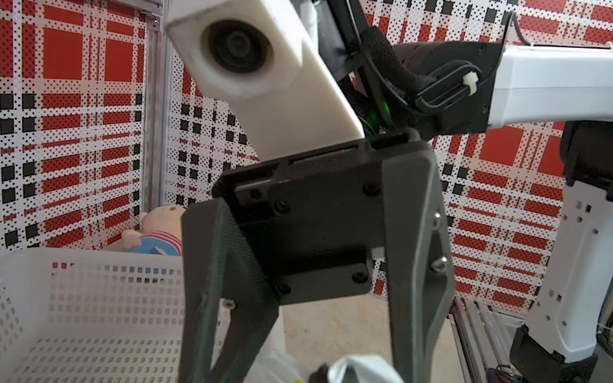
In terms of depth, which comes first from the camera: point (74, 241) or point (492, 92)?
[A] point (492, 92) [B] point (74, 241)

[A] point (492, 92)

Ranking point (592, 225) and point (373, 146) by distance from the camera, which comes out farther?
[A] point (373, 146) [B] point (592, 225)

[B] point (592, 225)

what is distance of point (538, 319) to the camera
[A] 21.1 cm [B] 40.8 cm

[B] 40.8 cm

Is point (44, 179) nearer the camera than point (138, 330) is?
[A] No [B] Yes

[A] No

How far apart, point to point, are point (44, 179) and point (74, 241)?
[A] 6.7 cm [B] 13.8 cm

[B] 13.8 cm

